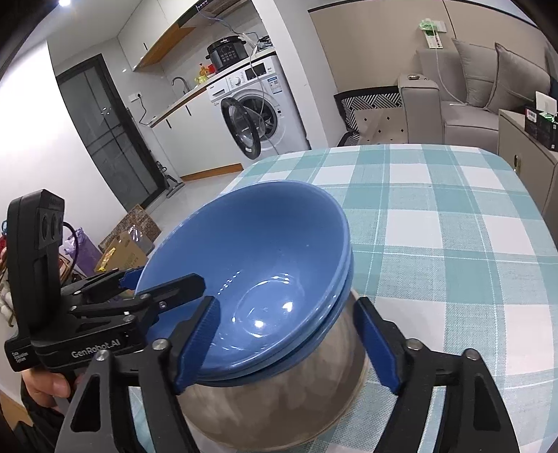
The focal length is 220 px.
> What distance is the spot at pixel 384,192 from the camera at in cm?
32.8 cm
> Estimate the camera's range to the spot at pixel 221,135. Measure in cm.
177.8 cm
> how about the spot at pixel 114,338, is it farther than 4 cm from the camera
yep
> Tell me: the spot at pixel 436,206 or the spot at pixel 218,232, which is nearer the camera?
the spot at pixel 218,232
